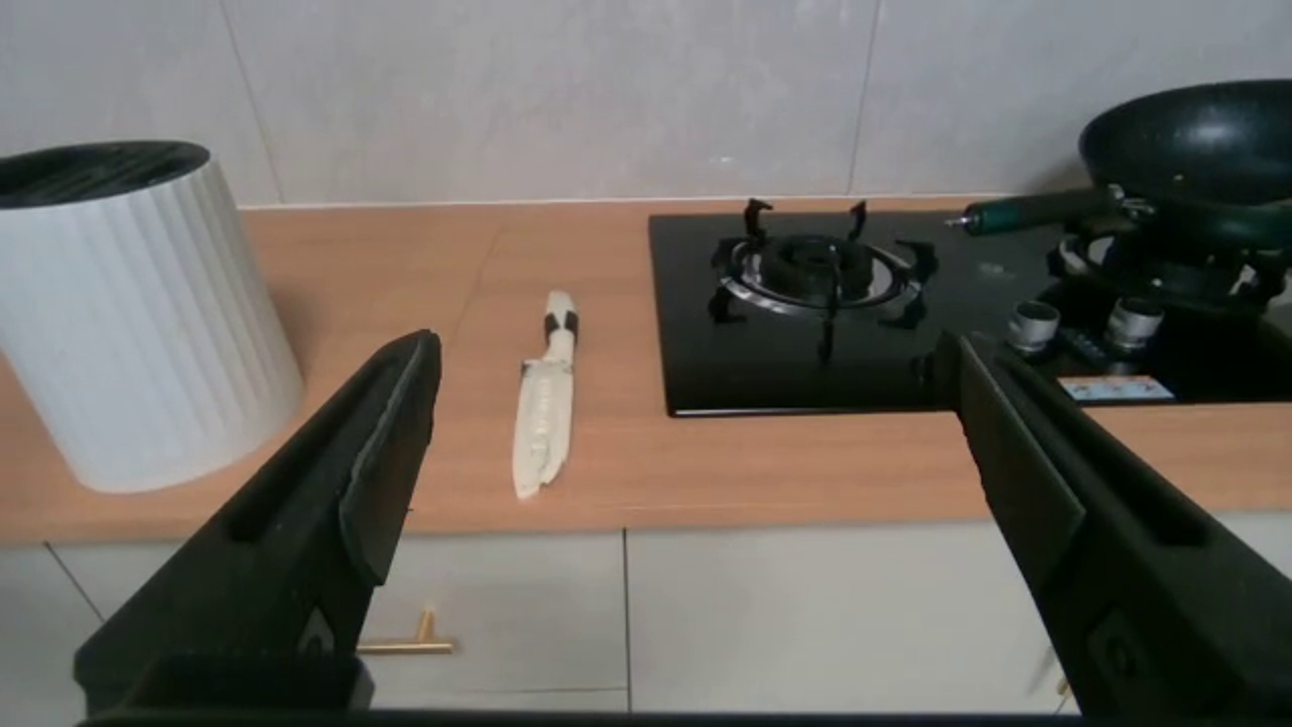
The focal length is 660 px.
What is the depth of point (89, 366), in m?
0.379
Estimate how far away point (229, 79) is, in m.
0.827
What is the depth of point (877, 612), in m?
0.521
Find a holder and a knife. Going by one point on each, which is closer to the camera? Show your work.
Holder: pixel (132, 314), depth: about 38.2 cm
Knife: pixel (544, 392), depth: about 52.5 cm
Depths: 38.2 < 52.5
Closer: holder
